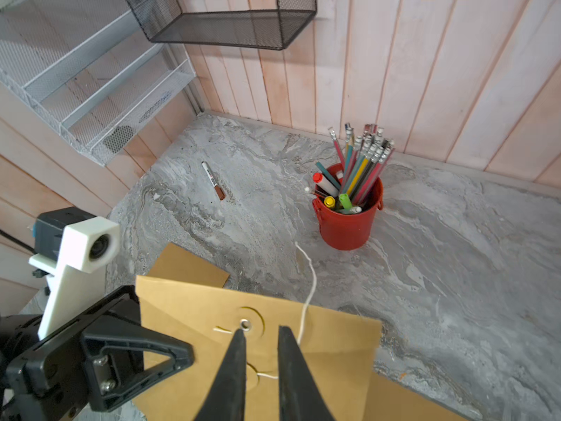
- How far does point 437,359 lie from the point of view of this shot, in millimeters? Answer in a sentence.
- From the viewpoint of this photo, point 437,359 is 340 mm away.
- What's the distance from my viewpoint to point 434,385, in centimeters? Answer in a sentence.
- Point 434,385 appears at a camera distance of 32.6 cm.
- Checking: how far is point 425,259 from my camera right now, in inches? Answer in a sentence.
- Point 425,259 has a depth from the camera of 16.1 in.
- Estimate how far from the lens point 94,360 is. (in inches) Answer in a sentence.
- The distance from the camera to point 94,360 is 6.4 in.
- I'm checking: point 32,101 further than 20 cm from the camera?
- yes
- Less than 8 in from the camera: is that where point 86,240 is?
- yes
